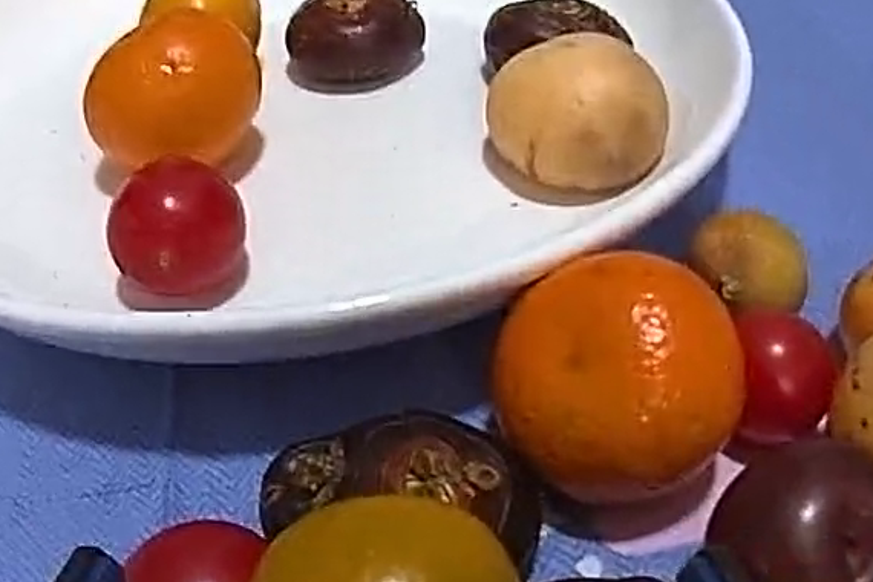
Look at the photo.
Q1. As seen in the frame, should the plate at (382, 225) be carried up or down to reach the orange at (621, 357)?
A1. down

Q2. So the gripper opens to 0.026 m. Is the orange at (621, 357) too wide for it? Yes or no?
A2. yes

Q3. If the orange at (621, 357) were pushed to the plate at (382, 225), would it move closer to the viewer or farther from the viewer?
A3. farther

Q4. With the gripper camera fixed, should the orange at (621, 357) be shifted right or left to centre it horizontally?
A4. left

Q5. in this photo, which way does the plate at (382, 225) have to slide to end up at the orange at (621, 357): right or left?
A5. right

